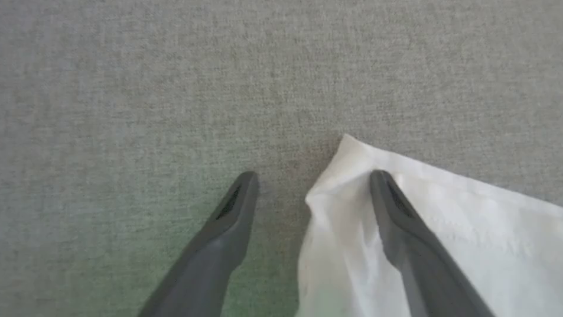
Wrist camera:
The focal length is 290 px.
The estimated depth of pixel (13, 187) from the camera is 10.1 cm.
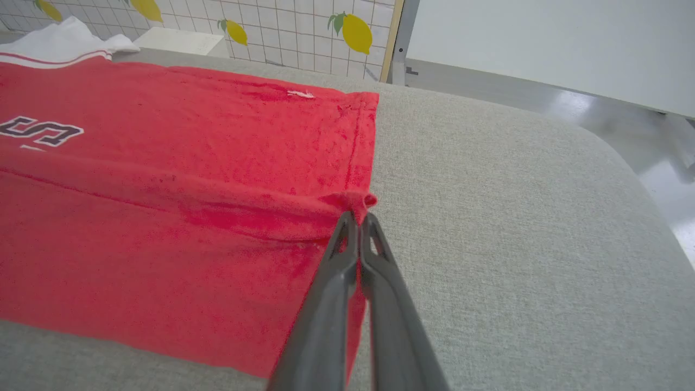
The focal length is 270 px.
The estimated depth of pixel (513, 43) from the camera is 81.4 cm.
